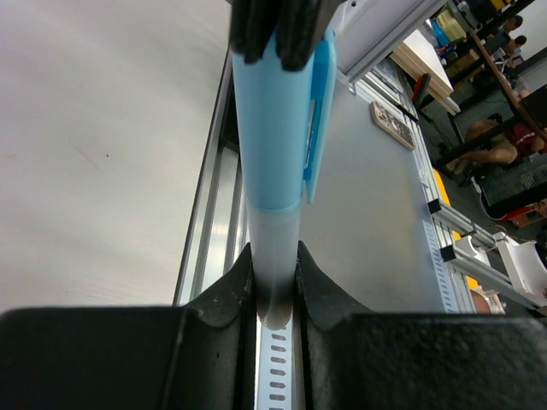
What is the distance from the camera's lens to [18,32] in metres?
0.315

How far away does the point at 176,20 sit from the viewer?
477 mm

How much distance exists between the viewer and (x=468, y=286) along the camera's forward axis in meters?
0.679

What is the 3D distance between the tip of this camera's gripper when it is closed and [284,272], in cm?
4.7

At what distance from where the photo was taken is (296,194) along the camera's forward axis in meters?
0.078

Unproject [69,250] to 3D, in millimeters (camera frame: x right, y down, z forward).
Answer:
(-164, 35, 261)

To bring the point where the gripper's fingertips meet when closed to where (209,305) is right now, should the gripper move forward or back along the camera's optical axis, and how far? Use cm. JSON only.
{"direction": "back", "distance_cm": 6.9}

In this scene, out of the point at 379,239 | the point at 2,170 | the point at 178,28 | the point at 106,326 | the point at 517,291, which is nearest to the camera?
the point at 106,326

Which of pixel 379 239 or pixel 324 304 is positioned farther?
pixel 379 239

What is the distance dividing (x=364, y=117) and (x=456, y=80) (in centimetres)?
398.2

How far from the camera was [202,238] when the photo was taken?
34.2cm

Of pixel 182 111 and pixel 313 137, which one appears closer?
pixel 313 137

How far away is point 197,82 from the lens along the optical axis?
0.445m

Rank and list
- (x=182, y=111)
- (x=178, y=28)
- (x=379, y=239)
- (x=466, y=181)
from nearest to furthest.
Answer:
(x=182, y=111)
(x=178, y=28)
(x=379, y=239)
(x=466, y=181)

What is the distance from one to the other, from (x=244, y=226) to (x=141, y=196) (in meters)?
0.116

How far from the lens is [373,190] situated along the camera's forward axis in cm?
61.5

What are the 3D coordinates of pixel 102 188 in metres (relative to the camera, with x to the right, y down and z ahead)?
(-0.158, -0.016, 0.300)

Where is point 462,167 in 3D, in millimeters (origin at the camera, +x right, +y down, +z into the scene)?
(2019, -423, 3643)

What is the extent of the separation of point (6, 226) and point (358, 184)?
1.601 ft

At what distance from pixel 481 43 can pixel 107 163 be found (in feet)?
12.668

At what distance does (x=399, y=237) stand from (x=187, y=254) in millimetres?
406

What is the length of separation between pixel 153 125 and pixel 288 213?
331 millimetres

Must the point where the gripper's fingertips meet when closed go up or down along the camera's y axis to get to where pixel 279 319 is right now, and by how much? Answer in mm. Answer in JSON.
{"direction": "down", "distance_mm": 23}

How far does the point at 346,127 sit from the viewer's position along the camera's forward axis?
0.657m

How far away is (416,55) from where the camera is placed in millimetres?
966

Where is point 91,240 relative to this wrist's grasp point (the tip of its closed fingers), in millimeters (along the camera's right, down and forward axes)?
(-152, 9, 125)

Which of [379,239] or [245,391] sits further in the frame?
[379,239]
